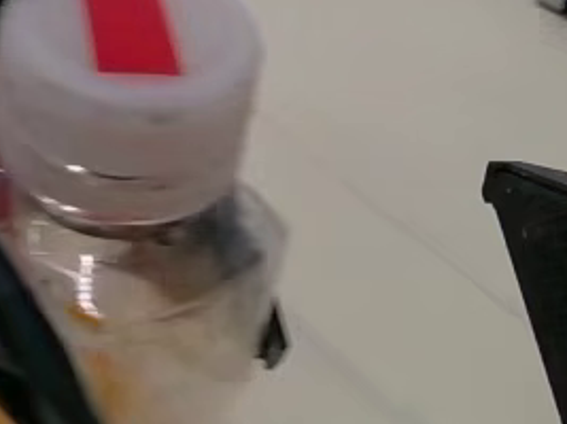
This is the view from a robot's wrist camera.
Determine whether the point at (139,369) is positioned at a distance of less than 10 in from the camera. True or false?
Answer:
True.
I want to know how far the point at (173,130) is from the camera. Use inches. Number only.
Answer:
4.7
camera to the point at (32,49) distance pls
Use inches. Number only.
Answer:
4.7
checking depth order, the point at (534,215) or the point at (215,238) nearer the camera?
Answer:
point at (534,215)
Please tell me the depth of the point at (100,102) as seen from the camera. Use inches. Number only.
Answer:
4.5
What is the depth value of the point at (75,128) (inches)? Number only.
Answer:
4.6
If I drew a straight line from the point at (534,215) to the point at (139,369), how long would it be (inches)? Number only.
Answer:
2.7
